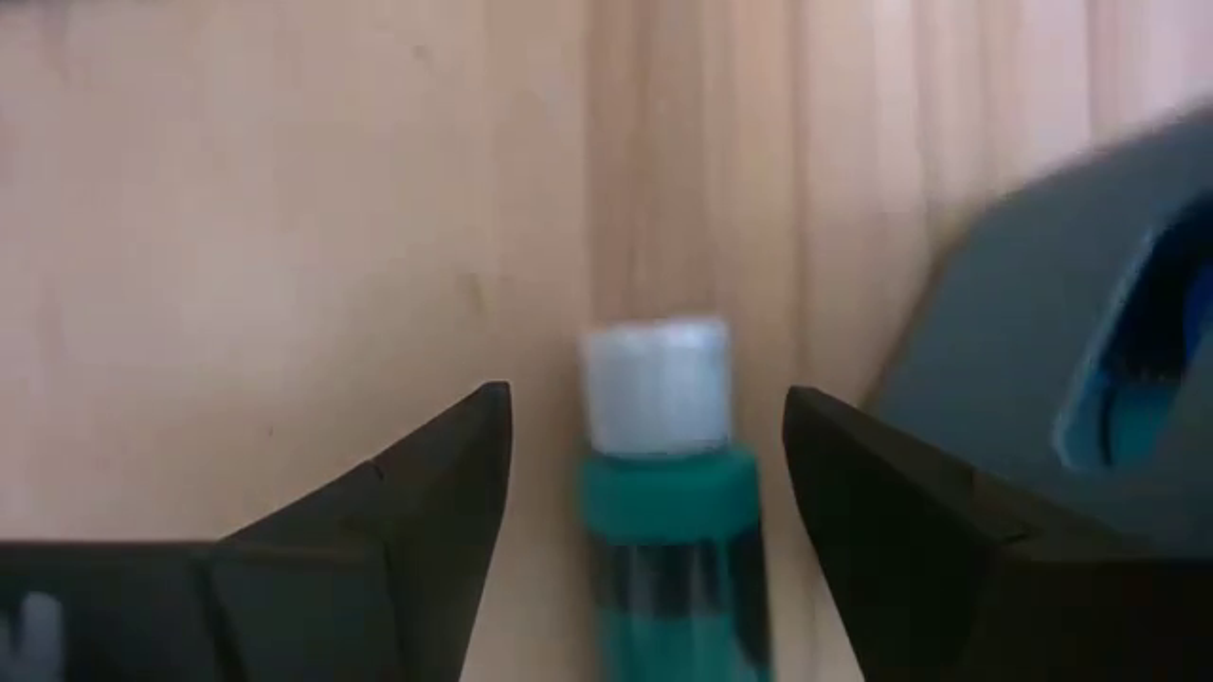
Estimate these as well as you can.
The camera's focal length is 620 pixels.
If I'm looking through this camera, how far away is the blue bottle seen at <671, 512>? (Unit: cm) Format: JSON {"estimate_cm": 10.0}
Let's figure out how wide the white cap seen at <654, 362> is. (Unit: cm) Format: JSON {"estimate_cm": 2.6}
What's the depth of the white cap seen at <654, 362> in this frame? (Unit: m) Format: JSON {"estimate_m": 0.104}
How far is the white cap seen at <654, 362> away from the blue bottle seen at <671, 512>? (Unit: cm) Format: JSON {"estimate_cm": 2.5}
